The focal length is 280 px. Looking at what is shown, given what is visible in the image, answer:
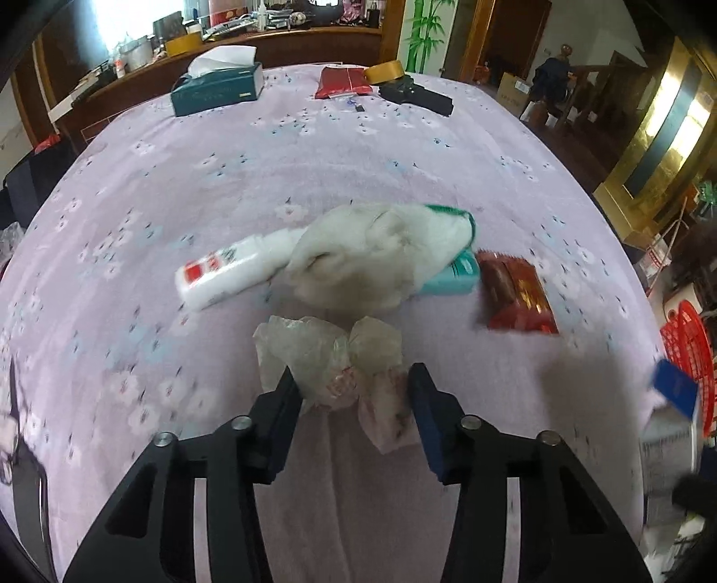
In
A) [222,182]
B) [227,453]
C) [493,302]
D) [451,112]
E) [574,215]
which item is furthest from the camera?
[451,112]

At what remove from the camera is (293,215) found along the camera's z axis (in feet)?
0.662

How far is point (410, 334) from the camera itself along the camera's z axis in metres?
0.162

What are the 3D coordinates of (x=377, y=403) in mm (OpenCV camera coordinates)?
(8, 42, 105)

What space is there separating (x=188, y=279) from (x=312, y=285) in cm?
7.8

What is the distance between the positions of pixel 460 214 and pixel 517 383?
11.1cm

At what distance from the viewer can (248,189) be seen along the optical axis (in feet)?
0.709

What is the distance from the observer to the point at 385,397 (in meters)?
0.106

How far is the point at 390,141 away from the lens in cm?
26.9

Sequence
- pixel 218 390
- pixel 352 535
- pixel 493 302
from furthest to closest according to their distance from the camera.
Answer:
pixel 493 302
pixel 218 390
pixel 352 535

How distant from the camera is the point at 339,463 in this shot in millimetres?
124

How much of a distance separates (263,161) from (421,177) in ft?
0.508

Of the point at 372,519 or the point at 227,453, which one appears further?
the point at 372,519

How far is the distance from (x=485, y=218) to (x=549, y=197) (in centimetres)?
13.0

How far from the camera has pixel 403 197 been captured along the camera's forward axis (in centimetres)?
22.1

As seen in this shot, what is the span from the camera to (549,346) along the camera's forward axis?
16.2 centimetres

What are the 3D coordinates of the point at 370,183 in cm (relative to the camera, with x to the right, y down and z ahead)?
(1.2, -10.0, 22.7)

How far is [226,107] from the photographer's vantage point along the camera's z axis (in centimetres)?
31.3

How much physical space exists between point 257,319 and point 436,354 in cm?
10.9

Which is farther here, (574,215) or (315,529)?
(574,215)

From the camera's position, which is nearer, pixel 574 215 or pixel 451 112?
pixel 574 215

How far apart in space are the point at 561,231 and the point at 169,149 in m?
0.473

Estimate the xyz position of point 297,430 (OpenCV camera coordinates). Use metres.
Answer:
(-0.031, 0.069, 0.131)
